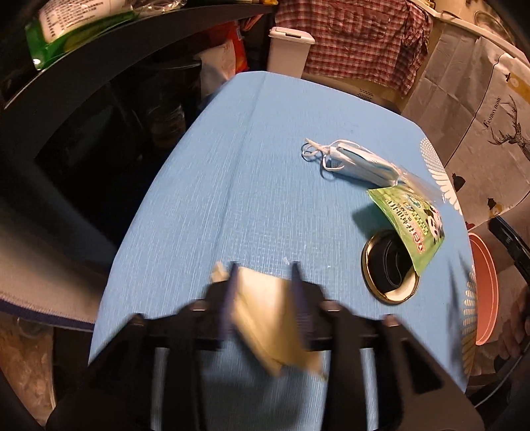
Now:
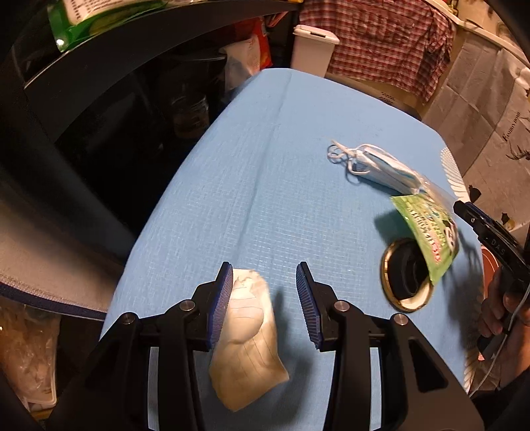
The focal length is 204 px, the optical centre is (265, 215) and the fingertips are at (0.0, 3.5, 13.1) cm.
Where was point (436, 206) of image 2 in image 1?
[416, 196]
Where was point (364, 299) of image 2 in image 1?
[346, 294]
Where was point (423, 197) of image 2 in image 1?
[402, 188]
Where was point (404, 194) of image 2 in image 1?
[382, 186]
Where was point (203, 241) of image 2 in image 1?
[180, 247]
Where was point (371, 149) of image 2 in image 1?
[345, 144]
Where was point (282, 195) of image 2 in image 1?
[256, 197]
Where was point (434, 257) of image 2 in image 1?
[416, 247]
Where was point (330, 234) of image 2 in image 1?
[307, 232]
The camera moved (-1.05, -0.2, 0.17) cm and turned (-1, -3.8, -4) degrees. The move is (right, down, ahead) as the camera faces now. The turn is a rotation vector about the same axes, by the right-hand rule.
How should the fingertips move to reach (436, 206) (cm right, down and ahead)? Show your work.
Same point in image 1: (416, 196)
Lens distortion: too large to triangulate
Estimated depth ≈ 19.1 cm
Right of the camera ≈ 21.7 cm
Down from the camera ≈ -1.1 cm
Offset = (right, down, depth) - fingertips = (21.7, -1.1, 19.1) - (0.0, 3.5, 13.1) = (21.7, -4.6, 6.0) cm
Between the fingers? no
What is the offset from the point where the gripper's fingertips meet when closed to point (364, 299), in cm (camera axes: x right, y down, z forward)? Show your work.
Same point in image 1: (346, 294)
Lens distortion: too large to triangulate
Estimated depth ≈ 15.4 cm
Right of the camera ≈ 8.8 cm
Down from the camera ≈ 7.4 cm
Offset = (right, down, depth) - fingertips = (8.8, 7.4, 15.4) - (0.0, 3.5, 13.1) = (8.8, 3.9, 2.3) cm
Between the fingers? no
